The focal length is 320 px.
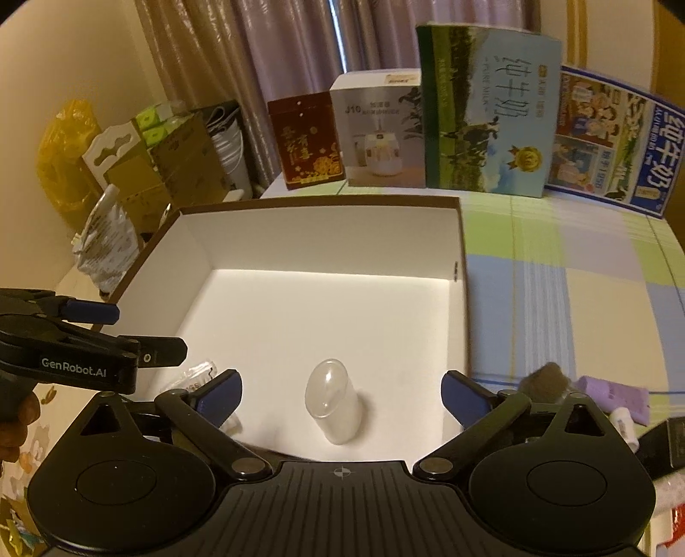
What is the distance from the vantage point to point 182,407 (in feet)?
0.255

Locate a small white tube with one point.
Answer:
(623, 422)

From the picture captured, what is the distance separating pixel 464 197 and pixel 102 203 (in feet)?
3.310

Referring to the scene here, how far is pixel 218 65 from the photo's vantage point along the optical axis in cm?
119.4

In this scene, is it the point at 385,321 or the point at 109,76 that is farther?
the point at 109,76

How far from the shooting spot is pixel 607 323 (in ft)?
0.938

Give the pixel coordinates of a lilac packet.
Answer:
(612,396)

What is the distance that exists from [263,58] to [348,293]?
4.457 feet

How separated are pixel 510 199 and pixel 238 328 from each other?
1.489 ft

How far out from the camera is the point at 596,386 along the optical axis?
22.6cm

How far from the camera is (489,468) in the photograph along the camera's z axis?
53 millimetres

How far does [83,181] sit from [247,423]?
4.324ft

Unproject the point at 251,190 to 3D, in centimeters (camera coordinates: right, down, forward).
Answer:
(-49.1, -57.7, 162.8)

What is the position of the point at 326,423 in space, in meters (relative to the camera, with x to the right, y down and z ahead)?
(-0.013, 0.098, 0.235)

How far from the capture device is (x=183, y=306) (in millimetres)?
396

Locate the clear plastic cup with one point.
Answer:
[332, 402]

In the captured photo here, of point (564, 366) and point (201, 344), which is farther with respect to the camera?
point (201, 344)

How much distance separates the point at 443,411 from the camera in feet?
0.896

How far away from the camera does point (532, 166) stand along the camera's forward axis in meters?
0.406

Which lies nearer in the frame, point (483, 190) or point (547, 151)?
point (547, 151)
